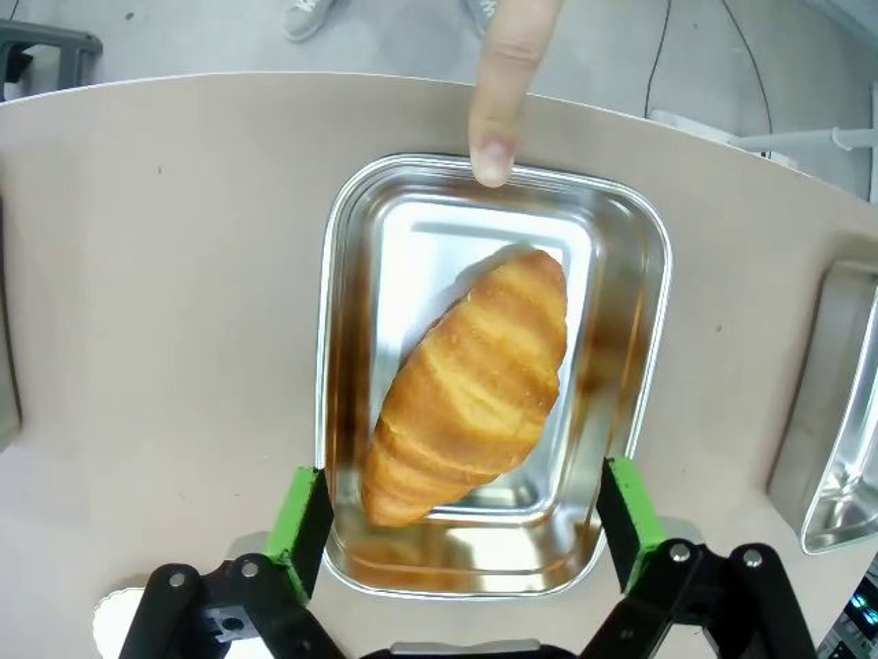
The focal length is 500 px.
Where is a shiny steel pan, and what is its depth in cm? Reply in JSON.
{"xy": [624, 261], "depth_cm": 20.1}
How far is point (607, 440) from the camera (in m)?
0.211
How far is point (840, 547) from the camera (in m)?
0.225
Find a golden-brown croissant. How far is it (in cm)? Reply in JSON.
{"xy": [472, 385], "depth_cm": 19.3}
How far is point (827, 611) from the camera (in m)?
0.321
